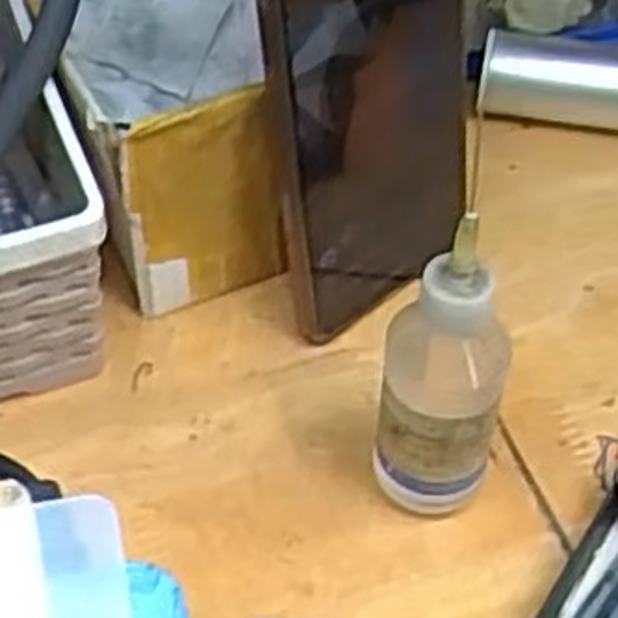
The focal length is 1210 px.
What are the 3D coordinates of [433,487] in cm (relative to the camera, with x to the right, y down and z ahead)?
(3.7, 5.3, 36.5)

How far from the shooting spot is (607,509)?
1.192 feet

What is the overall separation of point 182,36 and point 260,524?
0.548 ft

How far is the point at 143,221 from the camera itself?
0.389m

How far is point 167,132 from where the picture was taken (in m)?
0.358

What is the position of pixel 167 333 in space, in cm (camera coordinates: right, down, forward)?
(-5.0, 0.8, 42.4)

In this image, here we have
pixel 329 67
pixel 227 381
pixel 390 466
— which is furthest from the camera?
pixel 329 67

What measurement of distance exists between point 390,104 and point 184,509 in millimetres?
257

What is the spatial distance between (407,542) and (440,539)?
0.034 ft

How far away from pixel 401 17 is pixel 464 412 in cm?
32.2

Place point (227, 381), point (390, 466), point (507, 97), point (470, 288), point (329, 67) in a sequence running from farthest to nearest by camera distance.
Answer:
point (329, 67)
point (507, 97)
point (227, 381)
point (390, 466)
point (470, 288)

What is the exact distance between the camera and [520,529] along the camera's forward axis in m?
0.373

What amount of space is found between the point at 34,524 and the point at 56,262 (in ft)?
0.504

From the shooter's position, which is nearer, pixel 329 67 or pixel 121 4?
pixel 121 4

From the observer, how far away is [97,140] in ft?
1.198

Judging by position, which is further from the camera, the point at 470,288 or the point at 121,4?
the point at 121,4

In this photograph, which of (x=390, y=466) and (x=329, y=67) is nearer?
(x=390, y=466)

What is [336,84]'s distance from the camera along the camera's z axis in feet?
1.839

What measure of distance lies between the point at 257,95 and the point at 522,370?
0.439 feet

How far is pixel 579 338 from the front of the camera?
42.2 centimetres

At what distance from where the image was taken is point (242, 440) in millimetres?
398

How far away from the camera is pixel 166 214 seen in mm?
389

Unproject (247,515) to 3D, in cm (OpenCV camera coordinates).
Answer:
(-1.9, 6.4, 37.8)
